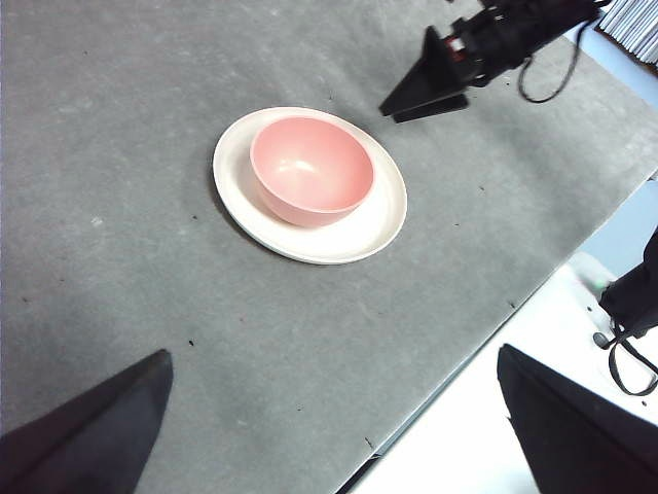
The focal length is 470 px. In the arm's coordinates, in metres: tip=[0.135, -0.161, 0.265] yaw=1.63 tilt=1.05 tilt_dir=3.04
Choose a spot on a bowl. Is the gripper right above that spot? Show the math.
Bowl: pixel (308, 166)
Going straight down, the gripper lands: below the image
Error right in the image ≈ 0.031 m
Error up in the image ≈ 0.326 m
Image right, in the arm's axes = (cos(yaw), sin(yaw)) = (cos(1.63), sin(1.63)) = (-0.059, 0.998)
Image up, in the arm's axes = (-sin(yaw), cos(yaw)) = (-0.998, -0.059)
Move = error right × image right + error up × image up = 0.031 × (-0.059, 0.998) + 0.326 × (-0.998, -0.059) = (-0.327, 0.012) m
Target = tip + move = (0.135, -0.161) + (-0.327, 0.012) = (-0.192, -0.149) m
Distance to move = √((-0.327)² + 0.012²) = 0.327 m
Lined up (within 0.02 m)? 0.327 ≥ 0.02, so no
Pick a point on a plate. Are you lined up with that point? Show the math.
Plate: pixel (381, 221)
Going straight down, the gripper lands: below the image
Error right in the image ≈ 0.116 m
Error up in the image ≈ 0.278 m
Image right, in the arm's axes = (cos(yaw), sin(yaw)) = (cos(1.63), sin(1.63)) = (-0.059, 0.998)
Image up, in the arm's axes = (-sin(yaw), cos(yaw)) = (-0.998, -0.059)
Move = error right × image right + error up × image up = 0.116 × (-0.059, 0.998) + 0.278 × (-0.998, -0.059) = (-0.284, 0.099) m
Target = tip + move = (0.135, -0.161) + (-0.284, 0.099) = (-0.149, -0.062) m
Distance to move = √((-0.284)² + 0.099²) = 0.301 m
Lined up (within 0.02 m)? 0.301 ≥ 0.02, so no
